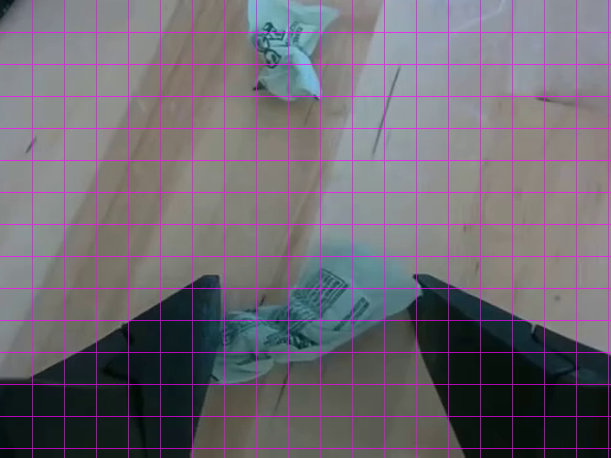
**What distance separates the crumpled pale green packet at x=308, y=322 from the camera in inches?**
4.0 inches

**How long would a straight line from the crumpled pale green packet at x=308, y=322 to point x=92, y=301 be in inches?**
2.4 inches

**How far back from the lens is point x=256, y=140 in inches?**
5.1 inches

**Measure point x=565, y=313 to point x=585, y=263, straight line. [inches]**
0.6 inches

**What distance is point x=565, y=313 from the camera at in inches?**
4.3 inches

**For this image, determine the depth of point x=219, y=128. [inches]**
5.2 inches

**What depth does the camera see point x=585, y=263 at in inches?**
4.5 inches

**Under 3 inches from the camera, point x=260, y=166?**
Nope

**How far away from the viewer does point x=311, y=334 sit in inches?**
4.0 inches

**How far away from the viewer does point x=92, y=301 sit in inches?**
4.4 inches

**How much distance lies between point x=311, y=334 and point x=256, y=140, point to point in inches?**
2.5 inches

